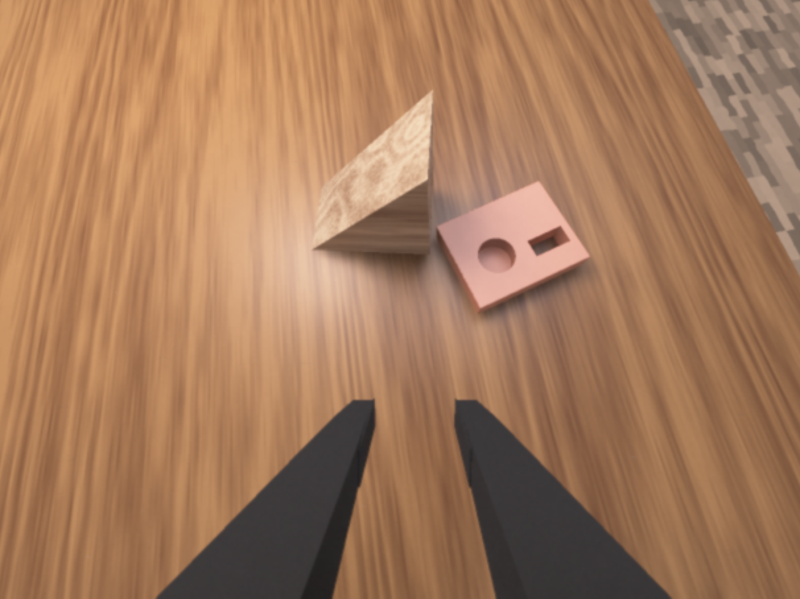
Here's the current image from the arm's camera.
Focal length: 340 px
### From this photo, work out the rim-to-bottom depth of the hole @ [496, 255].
1.6cm

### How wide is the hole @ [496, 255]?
2.7cm

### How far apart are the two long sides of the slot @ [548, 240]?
1.4cm

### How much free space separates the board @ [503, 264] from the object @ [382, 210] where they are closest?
0.4cm

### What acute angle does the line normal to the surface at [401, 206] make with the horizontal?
0 deg

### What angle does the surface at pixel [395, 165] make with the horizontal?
46 deg

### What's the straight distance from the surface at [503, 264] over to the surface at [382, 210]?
10.7cm

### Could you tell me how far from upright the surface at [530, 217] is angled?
90 deg

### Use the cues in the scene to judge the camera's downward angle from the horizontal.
74 deg

